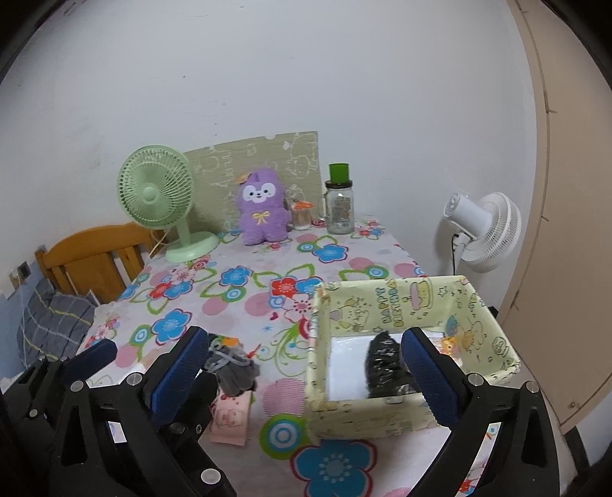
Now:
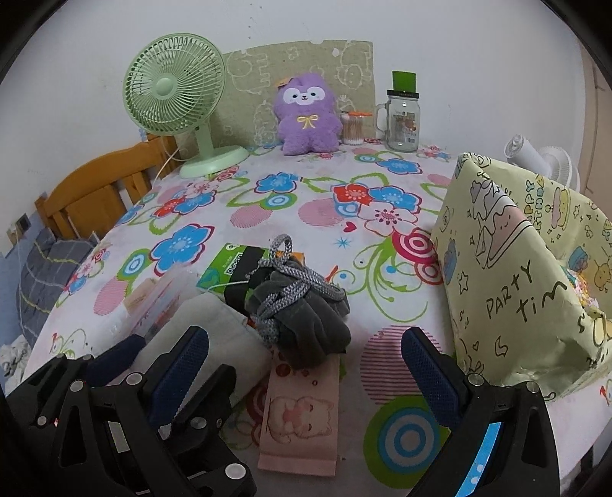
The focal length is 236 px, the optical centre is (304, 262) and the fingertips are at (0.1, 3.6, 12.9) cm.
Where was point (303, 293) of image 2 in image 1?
[226, 363]
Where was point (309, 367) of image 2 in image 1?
[234, 396]
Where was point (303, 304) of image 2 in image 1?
[227, 367]
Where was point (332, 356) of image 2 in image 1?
[246, 392]
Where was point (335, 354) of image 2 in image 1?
[247, 391]
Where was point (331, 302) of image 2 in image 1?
[241, 367]
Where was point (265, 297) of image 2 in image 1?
[211, 363]
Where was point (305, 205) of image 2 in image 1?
[250, 298]
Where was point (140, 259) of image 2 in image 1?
[144, 332]
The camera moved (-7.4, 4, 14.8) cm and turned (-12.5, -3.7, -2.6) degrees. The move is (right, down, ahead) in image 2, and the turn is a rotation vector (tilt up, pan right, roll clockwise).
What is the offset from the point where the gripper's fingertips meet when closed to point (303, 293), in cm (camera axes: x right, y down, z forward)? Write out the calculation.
Match in image 1: (226, 363)
Lens distortion: too large to triangulate
Estimated depth ≈ 11.3 cm
Right of the camera = (x − centre x) × depth ÷ focal length = (303 − 304) × 11.3 ÷ 236 = 0.0 cm
Down from the camera = (y − centre y) × depth ÷ focal length = (293 − 262) × 11.3 ÷ 236 = 1.5 cm
From the fingertips = (right, down, depth) − fingertips = (0.0, 1.5, 11.3) − (0.1, 3.6, 12.9) = (-0.1, -2.1, -1.6) cm
Between the fingers? no
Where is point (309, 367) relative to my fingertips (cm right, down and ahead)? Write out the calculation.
Match in image 1: (234, 396)
Lens distortion: too large to triangulate
Estimated depth ≈ 12.5 cm
Right of the camera ≈ 0.3 cm
Down from the camera ≈ 6.0 cm
From the fingertips = (right, down, depth) − fingertips = (0.3, 6.0, 12.5) − (0.1, 3.6, 12.9) = (0.2, 2.4, -0.4) cm
Between the fingers? no
